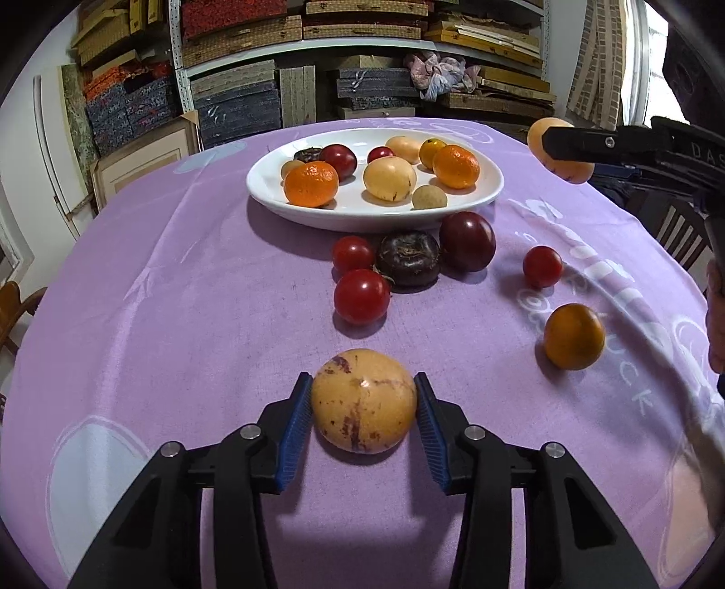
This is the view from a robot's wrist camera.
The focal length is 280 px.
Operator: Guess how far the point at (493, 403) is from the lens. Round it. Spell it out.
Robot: Twelve centimetres.
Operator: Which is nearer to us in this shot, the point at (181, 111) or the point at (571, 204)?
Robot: The point at (571, 204).
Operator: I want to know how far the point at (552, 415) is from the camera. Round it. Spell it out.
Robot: Twelve centimetres.
